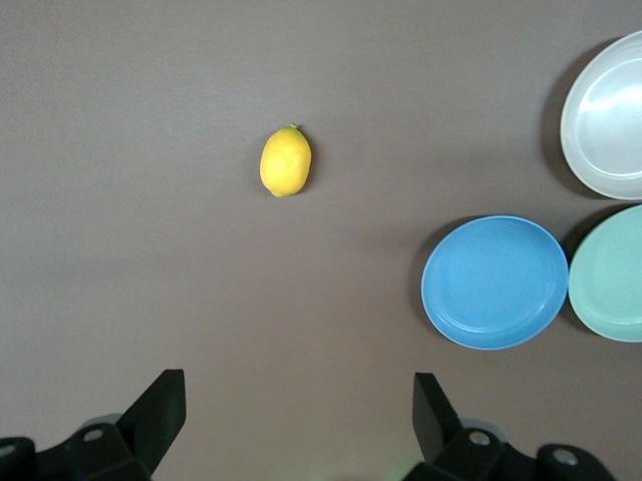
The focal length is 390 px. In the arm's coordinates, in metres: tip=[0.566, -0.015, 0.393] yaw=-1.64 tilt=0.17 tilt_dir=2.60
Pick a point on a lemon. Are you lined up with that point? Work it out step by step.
Lemon: pixel (286, 157)
Going straight down, the gripper lands at: (338, 221)
Gap right in the image ≈ -0.059 m
Gap up in the image ≈ 0.091 m
Image right, in the arm's axes = (cos(yaw), sin(yaw)) = (cos(-1.64), sin(-1.64)) = (-0.069, -0.998)
Image up, in the arm's axes = (-sin(yaw), cos(yaw)) = (0.998, -0.069)
Move = gap right * image right + gap up * image up = -0.059 * (-0.069, -0.998) + 0.091 * (0.998, -0.069) = (0.095, 0.053) m
Goal = tip + move = (0.566, -0.015) + (0.095, 0.053) = (0.661, 0.038) m
Length of the move = sqrt(0.095^2 + 0.053^2) = 0.109 m
Lined up (within 0.02 m)? 0.109 >= 0.02, so no
